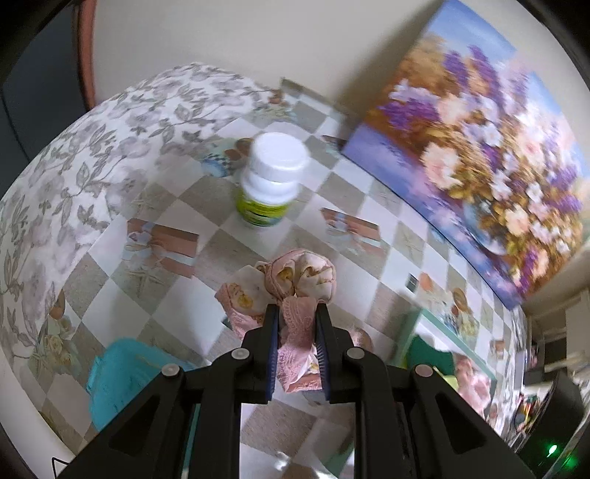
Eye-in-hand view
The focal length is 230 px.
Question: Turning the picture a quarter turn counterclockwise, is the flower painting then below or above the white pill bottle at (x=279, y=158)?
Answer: above

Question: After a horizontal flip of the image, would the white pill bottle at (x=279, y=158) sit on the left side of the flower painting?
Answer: no

